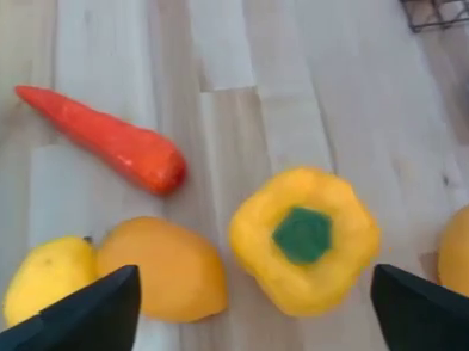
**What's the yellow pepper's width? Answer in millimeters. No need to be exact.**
Around 65 millimetres, I'd say.

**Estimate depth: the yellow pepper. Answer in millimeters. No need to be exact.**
That's 188 millimetres.

